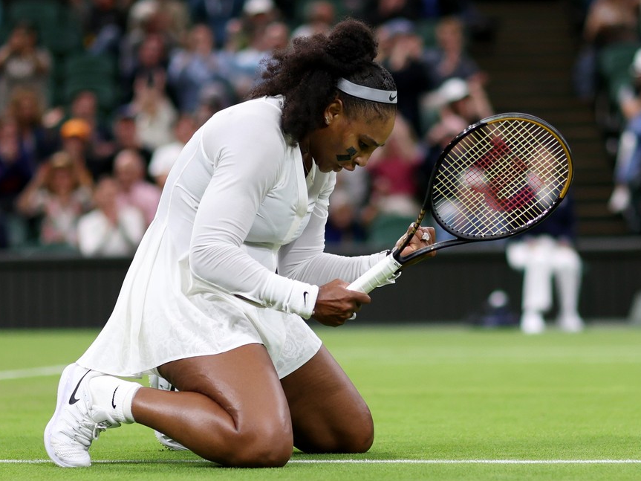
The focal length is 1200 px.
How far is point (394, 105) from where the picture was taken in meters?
4.31

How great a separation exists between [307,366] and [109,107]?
11.1 m

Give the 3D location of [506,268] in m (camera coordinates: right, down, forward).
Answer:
(1.99, 0.29, 12.85)

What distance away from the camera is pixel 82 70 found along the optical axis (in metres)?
15.3

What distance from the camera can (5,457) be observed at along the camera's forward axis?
4592 mm

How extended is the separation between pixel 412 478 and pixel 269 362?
746mm

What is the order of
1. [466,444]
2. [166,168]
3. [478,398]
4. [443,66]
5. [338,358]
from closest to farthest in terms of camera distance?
1. [466,444]
2. [478,398]
3. [338,358]
4. [166,168]
5. [443,66]

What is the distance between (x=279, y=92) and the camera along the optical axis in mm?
4459

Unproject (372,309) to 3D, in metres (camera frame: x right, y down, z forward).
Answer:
(0.56, 0.75, 13.06)

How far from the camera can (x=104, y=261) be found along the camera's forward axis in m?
13.0

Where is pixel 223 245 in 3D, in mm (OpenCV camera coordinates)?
(-330, 18, 4117)

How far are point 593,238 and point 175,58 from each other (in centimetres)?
548

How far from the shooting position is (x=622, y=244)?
1286 centimetres

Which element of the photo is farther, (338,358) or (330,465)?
(338,358)

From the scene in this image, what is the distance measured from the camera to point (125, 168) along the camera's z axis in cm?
1253

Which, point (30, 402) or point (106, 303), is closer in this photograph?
point (30, 402)

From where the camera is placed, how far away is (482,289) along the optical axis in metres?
12.9

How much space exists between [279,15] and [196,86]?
2059 millimetres

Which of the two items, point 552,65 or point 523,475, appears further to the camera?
point 552,65

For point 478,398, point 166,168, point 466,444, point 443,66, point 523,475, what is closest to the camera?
point 523,475

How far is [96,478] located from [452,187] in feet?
5.86

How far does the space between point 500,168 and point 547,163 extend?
239mm

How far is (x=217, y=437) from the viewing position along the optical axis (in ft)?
13.6
